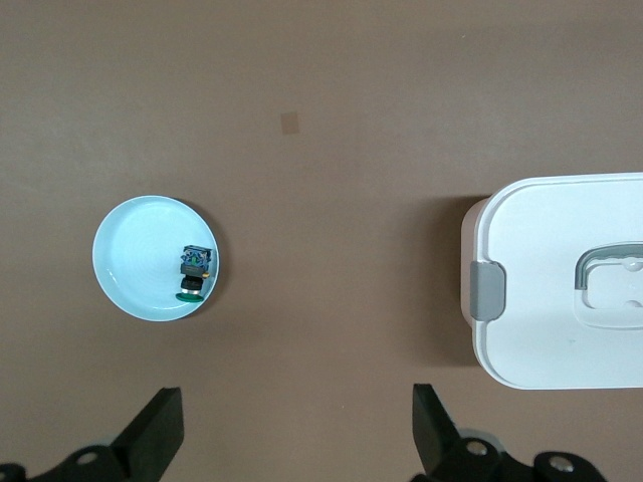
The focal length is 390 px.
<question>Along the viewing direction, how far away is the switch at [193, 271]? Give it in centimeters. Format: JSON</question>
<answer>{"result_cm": 54.5}</answer>
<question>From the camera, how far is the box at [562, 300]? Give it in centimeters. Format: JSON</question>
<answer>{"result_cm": 41.9}</answer>
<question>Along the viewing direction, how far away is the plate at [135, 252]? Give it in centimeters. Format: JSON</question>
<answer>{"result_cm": 57.8}</answer>
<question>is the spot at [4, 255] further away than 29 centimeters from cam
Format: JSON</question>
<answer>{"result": true}</answer>
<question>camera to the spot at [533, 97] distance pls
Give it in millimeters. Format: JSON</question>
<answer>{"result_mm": 539}</answer>
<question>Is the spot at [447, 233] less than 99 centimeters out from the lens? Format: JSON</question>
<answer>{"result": true}</answer>
